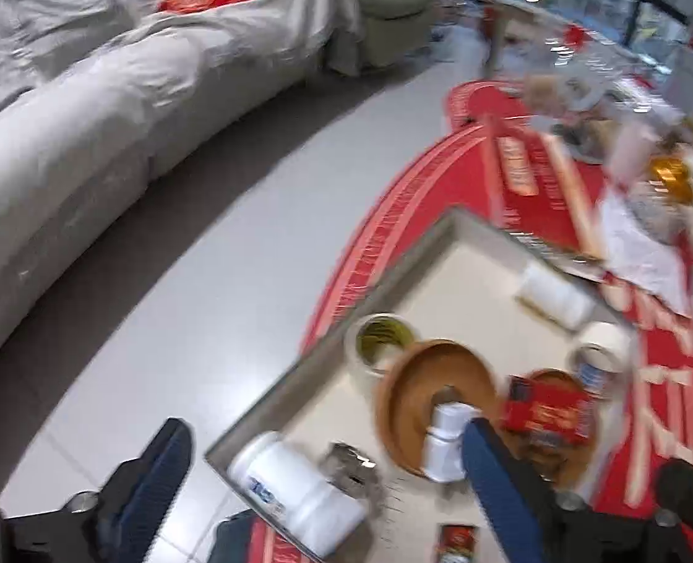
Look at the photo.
I want the one farther from the camera, the spot at <417, 545> or the spot at <152, 518>.
the spot at <417, 545>
Figure out whether the spot at <464, 526> or the spot at <626, 167> is nearer the camera.
the spot at <464, 526>
Distance of the spot at <216, 246> from camera < 43cm? (yes/no)
no
